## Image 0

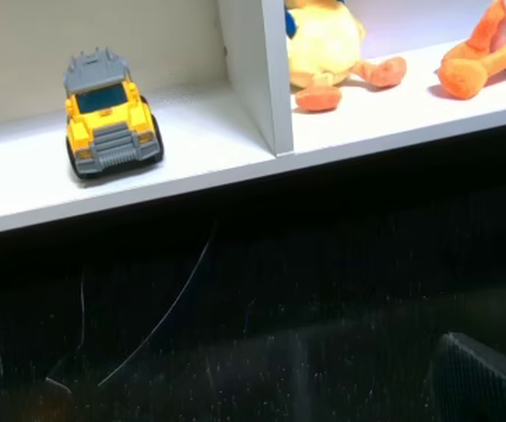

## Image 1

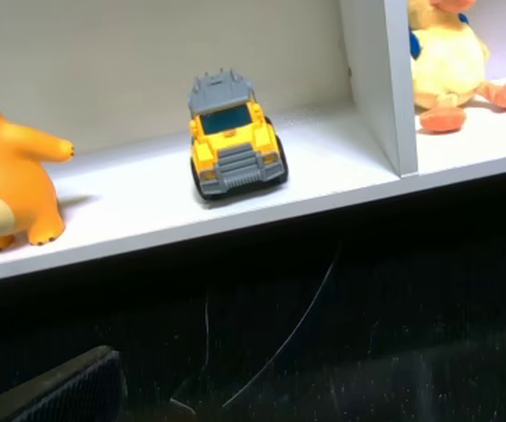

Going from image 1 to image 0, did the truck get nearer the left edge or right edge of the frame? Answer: left edge
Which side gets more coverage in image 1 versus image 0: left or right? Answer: left
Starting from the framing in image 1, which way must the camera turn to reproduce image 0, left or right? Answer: right
